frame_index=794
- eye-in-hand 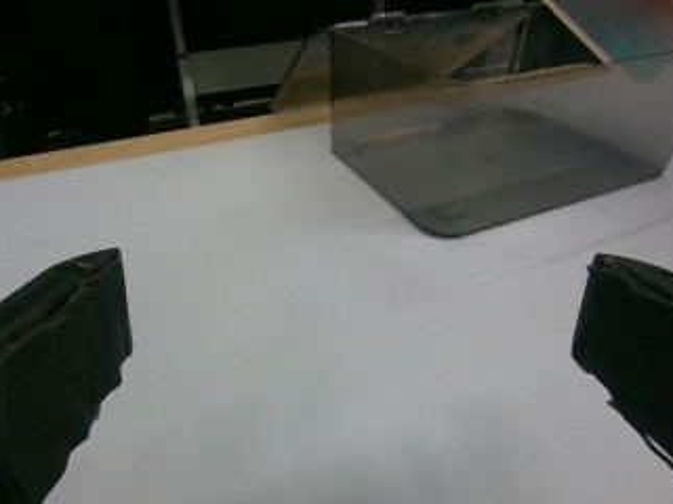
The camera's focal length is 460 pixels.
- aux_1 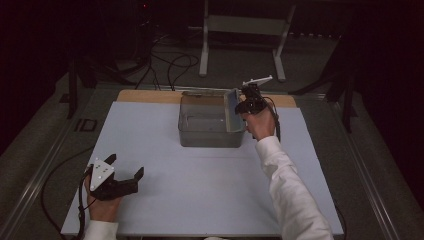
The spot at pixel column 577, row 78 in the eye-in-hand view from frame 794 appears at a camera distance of 10 in.
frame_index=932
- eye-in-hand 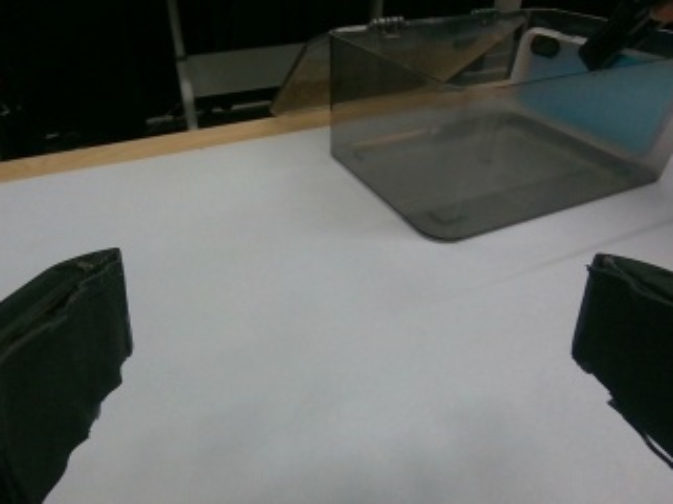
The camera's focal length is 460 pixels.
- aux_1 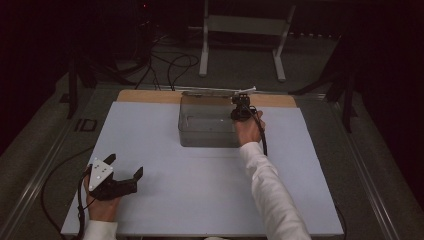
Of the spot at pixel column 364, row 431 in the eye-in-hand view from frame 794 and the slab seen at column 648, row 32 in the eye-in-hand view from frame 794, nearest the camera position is the spot at pixel column 364, row 431 in the eye-in-hand view from frame 794.
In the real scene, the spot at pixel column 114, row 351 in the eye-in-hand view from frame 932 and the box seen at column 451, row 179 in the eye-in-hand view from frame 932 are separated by 9 in, point to point.
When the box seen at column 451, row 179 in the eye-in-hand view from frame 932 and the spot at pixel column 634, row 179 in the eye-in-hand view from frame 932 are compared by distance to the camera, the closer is the box seen at column 451, row 179 in the eye-in-hand view from frame 932.
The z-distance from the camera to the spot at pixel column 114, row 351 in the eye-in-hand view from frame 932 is 3 in.
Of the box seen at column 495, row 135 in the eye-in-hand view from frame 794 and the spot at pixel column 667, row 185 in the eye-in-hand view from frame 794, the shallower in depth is the box seen at column 495, row 135 in the eye-in-hand view from frame 794.
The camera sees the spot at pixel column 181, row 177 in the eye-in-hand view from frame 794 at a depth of 14 in.
